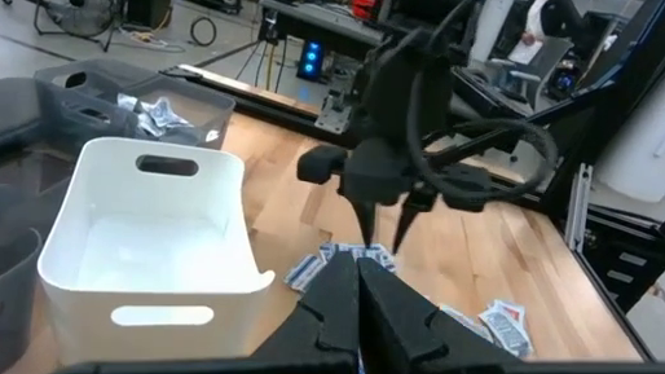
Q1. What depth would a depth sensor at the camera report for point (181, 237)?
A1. It's 43 cm away.

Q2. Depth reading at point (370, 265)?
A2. Roughly 10 cm.

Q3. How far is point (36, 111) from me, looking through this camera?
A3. 49 cm.

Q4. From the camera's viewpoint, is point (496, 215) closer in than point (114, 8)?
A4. Yes

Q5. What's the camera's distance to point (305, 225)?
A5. It's 53 cm away.

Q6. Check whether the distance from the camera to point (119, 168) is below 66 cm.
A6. Yes

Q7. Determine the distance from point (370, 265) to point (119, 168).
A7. Around 38 cm.

